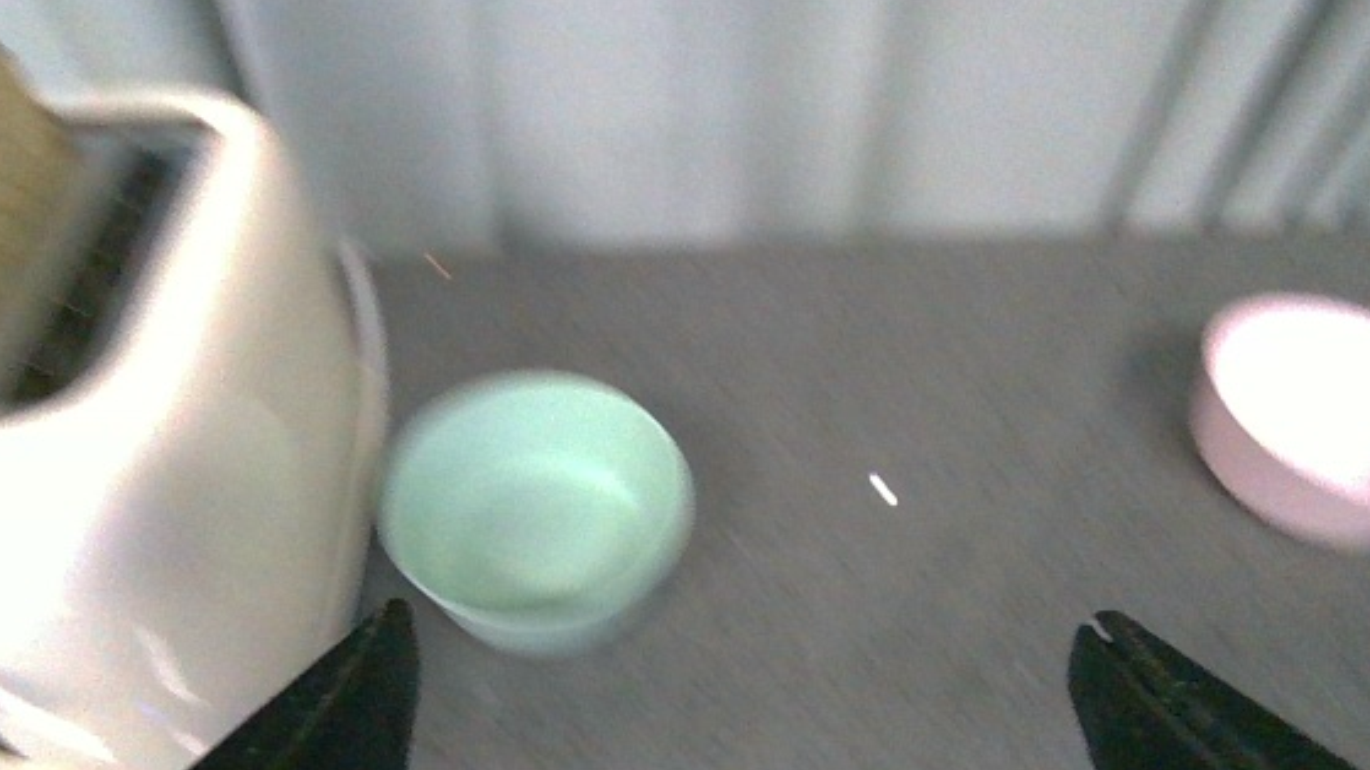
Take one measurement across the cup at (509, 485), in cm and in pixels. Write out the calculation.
Real span ≈ 11.7 cm
Edge pixels: (416, 418), (650, 588)
Span in pixels = √((650 − 416)² + (588 − 418)²) = 289 px
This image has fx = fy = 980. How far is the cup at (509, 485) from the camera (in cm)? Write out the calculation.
Depth = focal length × real span ÷ span in pixels = 980 × 11.7 ÷ 289 = 39.7 cm
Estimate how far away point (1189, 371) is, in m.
0.464
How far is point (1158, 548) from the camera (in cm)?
40.5
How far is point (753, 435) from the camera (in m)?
0.426
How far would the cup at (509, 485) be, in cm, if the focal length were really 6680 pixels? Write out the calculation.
Depth = focal length × real span ÷ span in pixels = 6680 × 11.7 ÷ 289 = 270.4 cm
